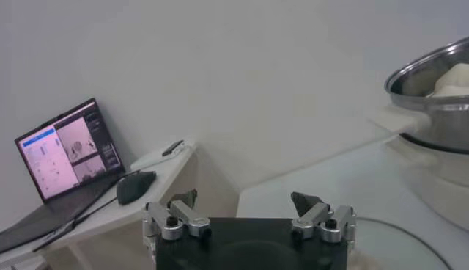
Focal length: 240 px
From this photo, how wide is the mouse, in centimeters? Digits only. 8.8
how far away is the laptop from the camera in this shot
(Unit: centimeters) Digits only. 77.2
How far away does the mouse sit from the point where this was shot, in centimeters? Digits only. 49.1
